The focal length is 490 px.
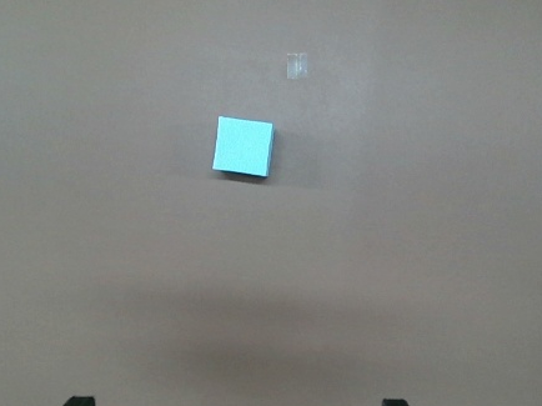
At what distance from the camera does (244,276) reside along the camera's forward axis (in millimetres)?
614

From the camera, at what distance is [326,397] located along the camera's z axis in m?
0.618

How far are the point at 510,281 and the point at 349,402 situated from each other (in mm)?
257

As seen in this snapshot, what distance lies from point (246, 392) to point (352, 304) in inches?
7.13

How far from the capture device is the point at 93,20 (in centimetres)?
59.7

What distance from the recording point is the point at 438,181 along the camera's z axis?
59.8 centimetres

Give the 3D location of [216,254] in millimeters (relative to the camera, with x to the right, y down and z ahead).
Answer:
(-69, 65, 614)

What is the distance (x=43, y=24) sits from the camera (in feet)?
1.968

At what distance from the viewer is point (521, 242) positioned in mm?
601

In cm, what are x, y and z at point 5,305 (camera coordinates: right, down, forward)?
(-34.9, 13.5, 62.7)

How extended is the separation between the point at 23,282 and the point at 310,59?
0.465 metres

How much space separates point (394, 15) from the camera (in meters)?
0.586

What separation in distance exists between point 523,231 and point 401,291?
0.169 meters

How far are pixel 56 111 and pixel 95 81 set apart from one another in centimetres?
6.2

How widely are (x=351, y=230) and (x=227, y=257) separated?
0.524 feet

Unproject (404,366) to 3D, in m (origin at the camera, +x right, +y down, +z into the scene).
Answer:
(0.171, 0.211, 0.613)

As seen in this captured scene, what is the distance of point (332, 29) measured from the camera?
23.29 inches

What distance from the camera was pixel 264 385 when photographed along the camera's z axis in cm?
62.0
